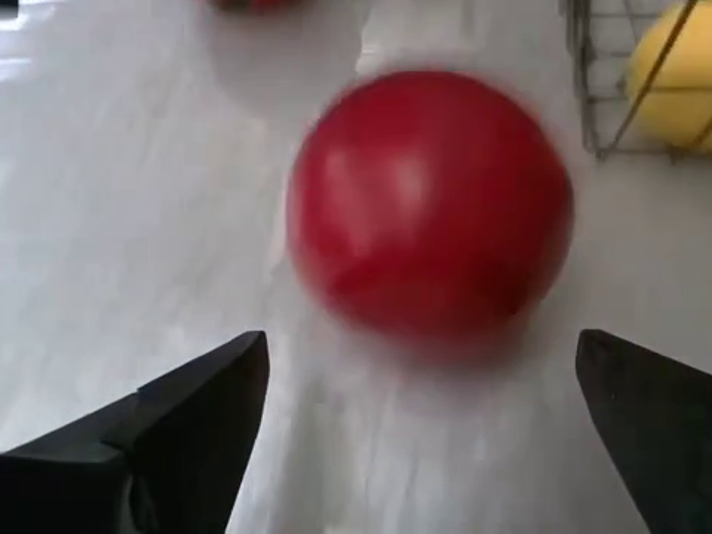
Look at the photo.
Q1. Quick one: depth of pixel (24, 97) (cm)?
A1. 22.5 cm

Q2. what is distance of pixel (435, 140) to the camera
Use cm.
A2. 9.5 cm

Q3. Compare the depth of pixel (120, 192) and pixel (694, 511); which is closer to the camera?
A3. pixel (694, 511)

Q4. What's the distance from my viewpoint to pixel (238, 267) (cm)?
A4. 16.0 cm

